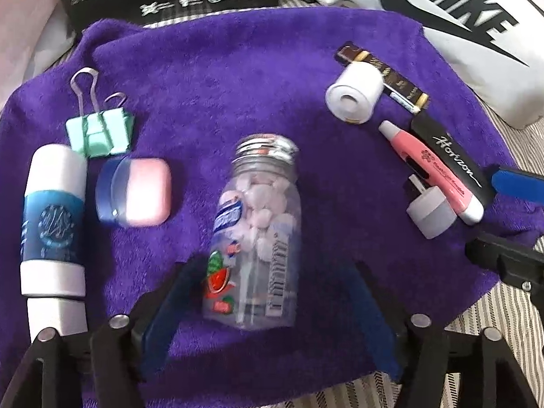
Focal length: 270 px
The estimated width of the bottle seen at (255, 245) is 1.4 inches.
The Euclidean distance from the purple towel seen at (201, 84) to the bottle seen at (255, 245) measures 4.8 inches.
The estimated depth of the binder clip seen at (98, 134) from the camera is 5.3 inches.
